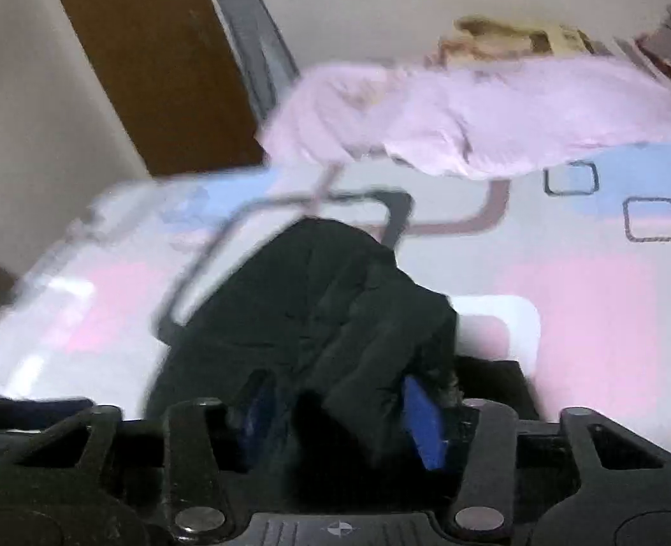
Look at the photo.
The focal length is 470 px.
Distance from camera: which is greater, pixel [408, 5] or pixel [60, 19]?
pixel [60, 19]

